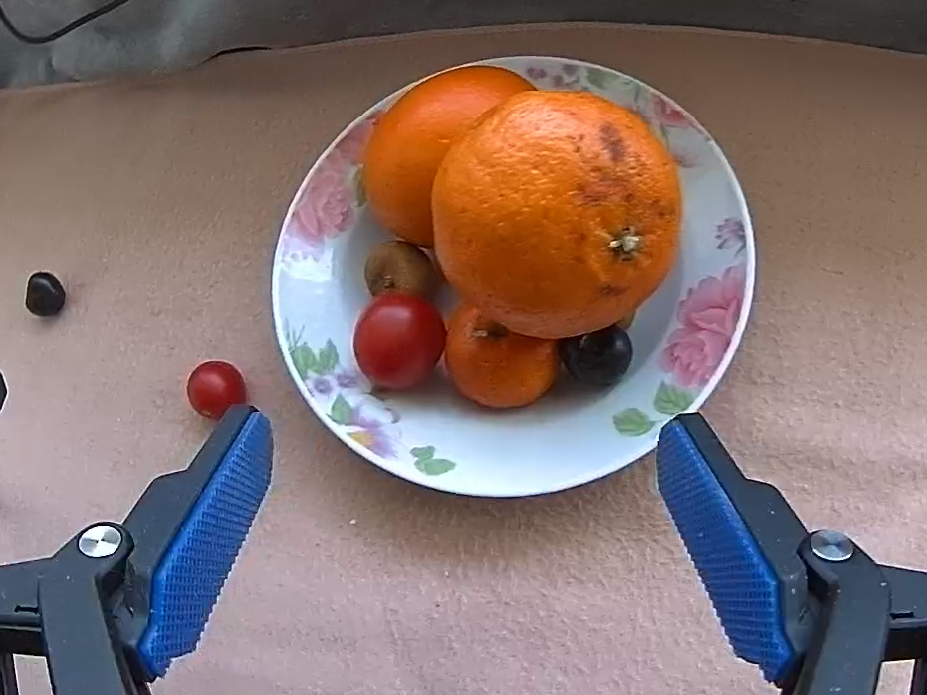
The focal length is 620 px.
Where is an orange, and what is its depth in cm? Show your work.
Position in the image: (414, 133)
Endpoints: (380, 221), (480, 65)
Size in pixels = √((480 - 380)² + (221 - 65)²) = 185 px
Physical size ≈ 6.8 cm
Distance from the camera = focal length · physical size / size in pixels = 620 · 6.8 / 185 = 22.8 cm
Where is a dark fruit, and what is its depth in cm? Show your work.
Position in the image: (596, 358)
Endpoints: (565, 368), (632, 349)
Size in pixels = √((632 - 565)² + (368 - 349)²) = 70 px
Physical size ≈ 2.3 cm
Distance from the camera = focal length · physical size / size in pixels = 620 · 2.3 / 70 = 20.4 cm
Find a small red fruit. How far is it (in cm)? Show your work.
Position in the image: (397, 341)
Endpoints: (389, 388), (408, 293)
Size in pixels = √((408 - 389)² + (388 - 293)²) = 97 px
Physical size ≈ 3.3 cm
Distance from the camera = focal length · physical size / size in pixels = 620 · 3.3 / 97 = 21.1 cm
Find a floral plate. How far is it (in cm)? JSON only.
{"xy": [425, 435], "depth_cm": 20.1}
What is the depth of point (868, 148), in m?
0.23
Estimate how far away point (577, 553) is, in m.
0.19
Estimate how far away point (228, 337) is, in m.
0.26
